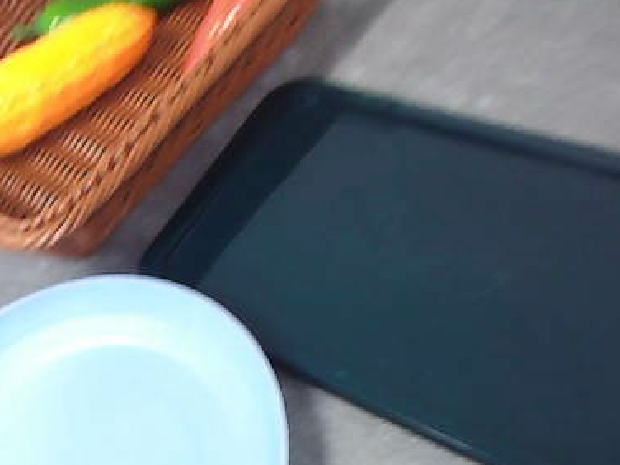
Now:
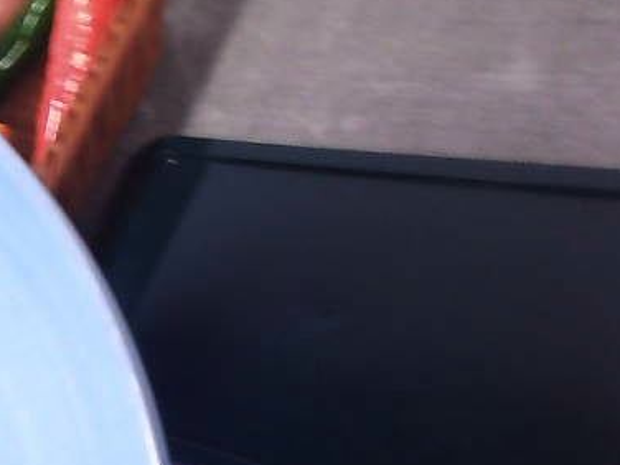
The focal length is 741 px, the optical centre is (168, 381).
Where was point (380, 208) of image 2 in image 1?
[503, 175]
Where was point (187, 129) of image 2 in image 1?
[328, 77]
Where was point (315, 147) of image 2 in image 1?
[451, 114]
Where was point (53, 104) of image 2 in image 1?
[216, 18]
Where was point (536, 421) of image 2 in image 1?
out of view
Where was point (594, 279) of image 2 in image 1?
out of view
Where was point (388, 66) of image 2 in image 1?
[531, 62]
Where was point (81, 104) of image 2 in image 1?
[250, 17]
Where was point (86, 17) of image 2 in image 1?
out of view
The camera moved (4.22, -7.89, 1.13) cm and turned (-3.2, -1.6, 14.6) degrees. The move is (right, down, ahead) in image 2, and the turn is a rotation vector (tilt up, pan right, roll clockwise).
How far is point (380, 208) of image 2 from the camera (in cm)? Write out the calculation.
Match in image 1: (503, 175)
Lens distortion: small
Corrected for the turn = (503, 175) rotated by (3.2, 1.6, -14.6) degrees = (465, 44)
Shift in y = 44 - 208 = -164 px
Pixels from centre = 44 - 381 = -337 px
Depth = (focal length * move down - pixels from centre * move ahead) / shift = (741 * (-7.89) - (-337) * 1.13) / (-164) = (-5846.49 - (-380.81)) / (-164) = -5465.68 / (-164) = 33.3 cm
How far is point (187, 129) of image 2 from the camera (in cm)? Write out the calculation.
Match in image 1: (328, 77)
Lens distortion: small
Corrected for the turn = (328, 77) rotated by (3.2, 1.6, -14.6) degrees = (264, -8)
Shift in y = -8 - 129 = -137 px
Pixels from centre = -8 - 381 = -389 px
Depth = (focal length * move down - pixels from centre * move ahead) / shift = (741 * (-7.89) - (-389) * 1.13) / (-137) = (-5846.49 - (-439.57)) / (-137) = -5406.92 / (-137) = 39.5 cm
